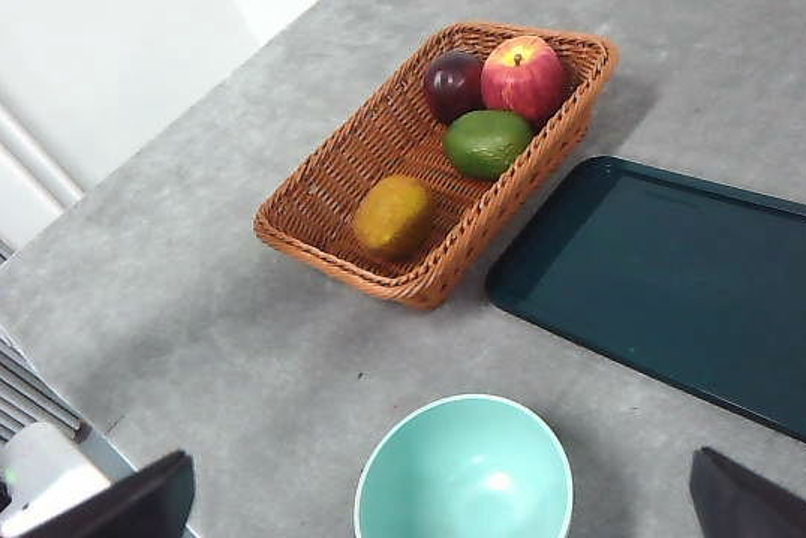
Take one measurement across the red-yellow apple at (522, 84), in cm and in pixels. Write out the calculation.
Physical size ~ 6.4 cm
Edge pixels: (512, 109), (541, 39)
Apparent size = sqrt((541 - 512)**2 + (109 - 39)**2) = 76 px
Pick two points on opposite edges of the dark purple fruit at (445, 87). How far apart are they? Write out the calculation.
Physical size ~ 5.0 cm
Edge pixels: (424, 88), (480, 86)
Apparent size = sqrt((480 - 424)**2 + (88 - 86)**2) = 56 px
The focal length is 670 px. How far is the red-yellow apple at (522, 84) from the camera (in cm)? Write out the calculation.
Distance = focal length * physical size / apparent size = 670 * 6.4 / 76 = 56.4 cm
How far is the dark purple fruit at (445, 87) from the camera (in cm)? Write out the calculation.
Distance = focal length * physical size / apparent size = 670 * 5.0 / 56 = 59.8 cm
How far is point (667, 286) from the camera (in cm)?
45.9
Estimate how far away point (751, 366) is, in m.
0.406
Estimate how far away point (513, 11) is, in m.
0.739
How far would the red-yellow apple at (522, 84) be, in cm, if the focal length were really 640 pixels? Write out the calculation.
Distance = focal length * physical size / apparent size = 640 * 6.4 / 76 = 53.9 cm
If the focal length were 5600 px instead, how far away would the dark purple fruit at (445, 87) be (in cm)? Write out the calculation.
Distance = focal length * physical size / apparent size = 5600 * 5.0 / 56 = 500.0 cm
